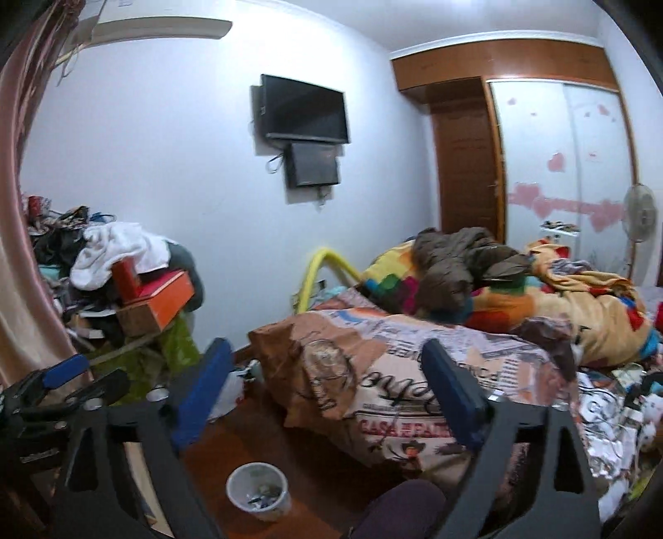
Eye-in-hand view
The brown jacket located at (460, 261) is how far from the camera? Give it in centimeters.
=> That's 80 cm.
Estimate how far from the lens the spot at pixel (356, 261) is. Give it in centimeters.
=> 207 cm, roughly.
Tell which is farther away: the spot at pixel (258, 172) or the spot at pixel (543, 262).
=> The farther one is the spot at pixel (258, 172).
